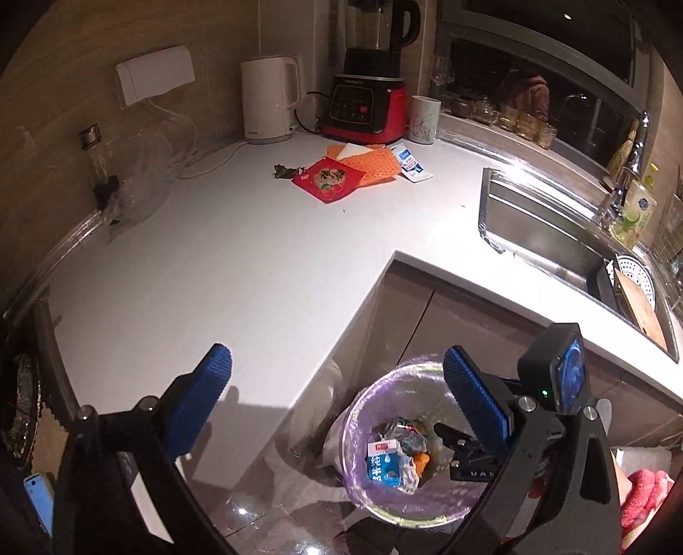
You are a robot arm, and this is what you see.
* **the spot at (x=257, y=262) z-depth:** 32.3 centimetres.
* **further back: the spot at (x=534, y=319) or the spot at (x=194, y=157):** The spot at (x=194, y=157).
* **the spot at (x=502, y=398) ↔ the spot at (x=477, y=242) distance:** 34.6 centimetres.
